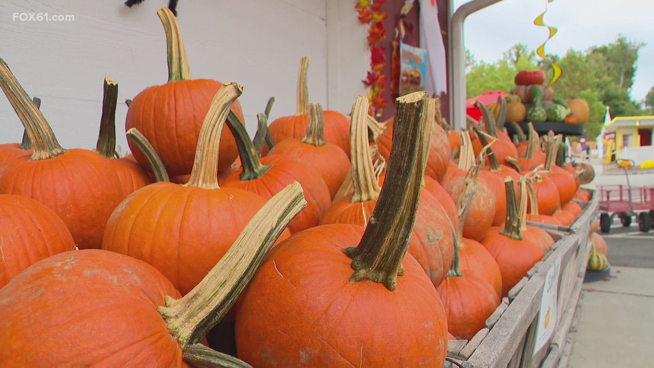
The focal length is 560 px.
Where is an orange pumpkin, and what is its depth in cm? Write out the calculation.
Pixel: (177, 110)
Edges: (165, 7), (184, 173)
Size in the image = sqrt((184 - 165)^2 + (173 - 7)^2) = 167 px
Physical size ≈ 28.8 cm
Depth = focal length * physical size / size in the image = 560 * 28.8 / 167 = 96.6 cm
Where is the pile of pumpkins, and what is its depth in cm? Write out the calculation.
Pixel: (539, 101)
Edges: (490, 104), (589, 113)
Size in the image = sqrt((589 - 490)^2 + (113 - 104)^2) = 99 px
Physical size ≈ 73.3 cm
Depth = focal length * physical size / size in the image = 560 * 73.3 / 99 = 414.6 cm
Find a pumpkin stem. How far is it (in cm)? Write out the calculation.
Pixel: (393, 197)
Edges: (376, 281), (415, 93)
Size in the image = sqrt((415 - 376)^2 + (281 - 93)^2) = 192 px
Physical size ≈ 20.4 cm
Depth = focal length * physical size / size in the image = 560 * 20.4 / 192 = 59.5 cm
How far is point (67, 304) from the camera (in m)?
0.52
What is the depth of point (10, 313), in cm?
51.5
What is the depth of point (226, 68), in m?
2.23
